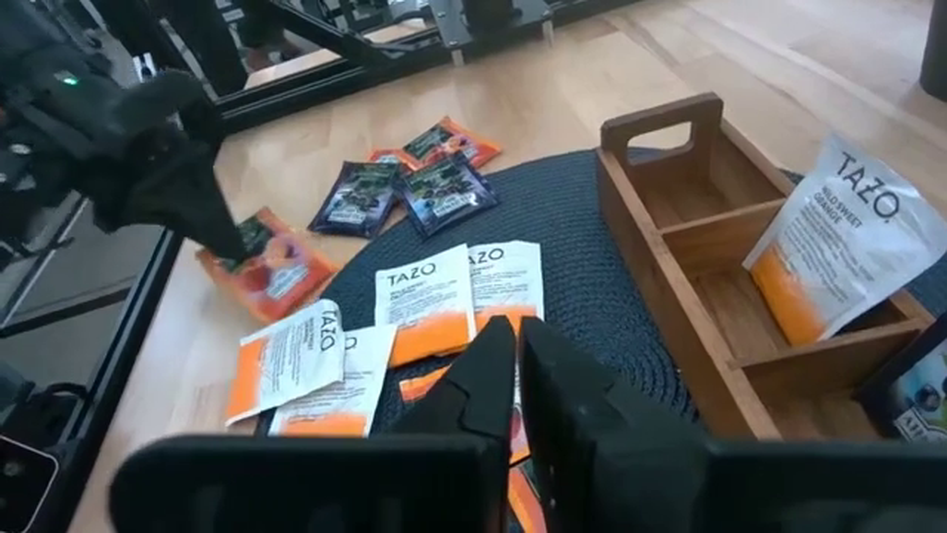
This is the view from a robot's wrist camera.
How far does the dark sachet seen at column 360, row 202 sit to either side of the jaws (cm)?
Answer: left by 10.5
How far do I shift left or right to line up with the wooden tray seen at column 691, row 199 (cm)?
Answer: right by 12.6
What is the projected distance from the fingertips to the dark sachet seen at column 360, row 202 along the approach direction (cm)? Leave out the unit.
Answer: 29.2
What's the depth to the wooden tray (cm)? Leave out the unit.
Answer: 30.4
